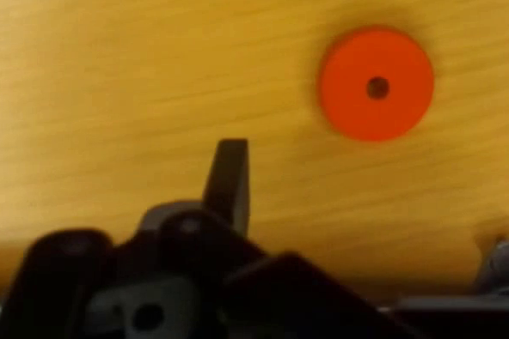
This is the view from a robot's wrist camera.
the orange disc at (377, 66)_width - 4 cm
